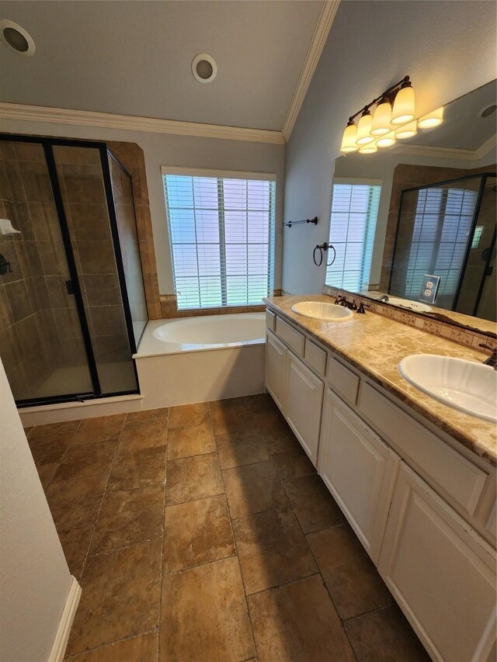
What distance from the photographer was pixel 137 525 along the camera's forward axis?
53.7 inches

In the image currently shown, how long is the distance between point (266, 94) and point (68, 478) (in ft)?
10.8

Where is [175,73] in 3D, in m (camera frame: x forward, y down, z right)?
(2.10, -2.01, -0.57)

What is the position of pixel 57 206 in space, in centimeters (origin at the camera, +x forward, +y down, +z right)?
(198, -92, -141)

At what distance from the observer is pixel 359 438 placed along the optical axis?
1099mm

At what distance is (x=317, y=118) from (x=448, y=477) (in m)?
2.58

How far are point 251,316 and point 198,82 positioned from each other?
2156mm

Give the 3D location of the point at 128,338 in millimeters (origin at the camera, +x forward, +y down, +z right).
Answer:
(2299, 66, -1027)

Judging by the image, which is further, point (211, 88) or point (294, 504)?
point (211, 88)

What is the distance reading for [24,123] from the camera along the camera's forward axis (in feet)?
7.45

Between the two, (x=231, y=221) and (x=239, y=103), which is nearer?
(x=239, y=103)

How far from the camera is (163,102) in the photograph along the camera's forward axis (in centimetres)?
233

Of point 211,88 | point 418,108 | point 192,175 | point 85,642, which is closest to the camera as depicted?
point 85,642

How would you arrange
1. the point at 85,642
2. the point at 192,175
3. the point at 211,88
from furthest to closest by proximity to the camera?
the point at 192,175 → the point at 211,88 → the point at 85,642

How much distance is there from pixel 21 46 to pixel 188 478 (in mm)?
3080

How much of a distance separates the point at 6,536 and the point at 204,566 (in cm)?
81

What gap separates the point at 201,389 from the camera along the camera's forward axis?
2361 millimetres

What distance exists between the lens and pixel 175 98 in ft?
7.54

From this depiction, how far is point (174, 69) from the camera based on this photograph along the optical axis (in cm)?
207

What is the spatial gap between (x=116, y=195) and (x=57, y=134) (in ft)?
3.19

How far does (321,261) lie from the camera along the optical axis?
2.34 m

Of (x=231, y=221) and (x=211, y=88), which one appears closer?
(x=211, y=88)

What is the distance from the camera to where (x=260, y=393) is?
250cm
